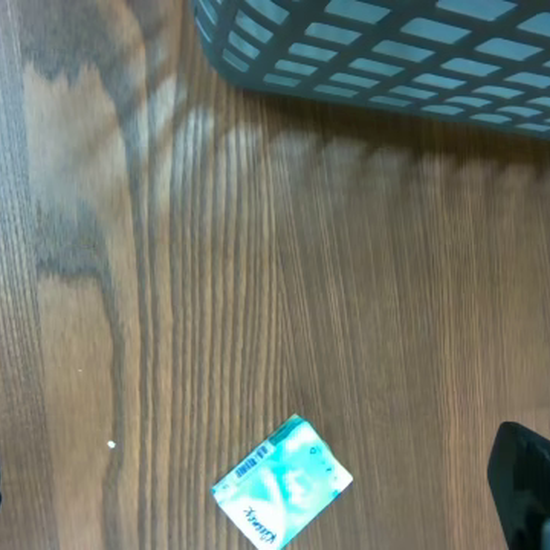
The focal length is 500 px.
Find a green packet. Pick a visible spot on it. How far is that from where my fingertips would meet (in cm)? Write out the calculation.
Where the fingertips would meet: pixel (239, 451), depth ≈ 9.5 cm
Green packet: pixel (280, 482), depth ≈ 30.7 cm
Ahead = object depth − fingertip depth = 30.7 − 9.5 = 21.2 cm
Right of the fingertips ≈ 2.3 cm
Down from the fingertips ≈ 9.4 cm
Total distance = √(ahead² + right² + down²) = √(21.2² + 2.3² + 9.4²) = 23.3 cm
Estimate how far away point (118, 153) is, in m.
0.31
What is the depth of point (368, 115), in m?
0.35
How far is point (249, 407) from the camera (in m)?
0.33
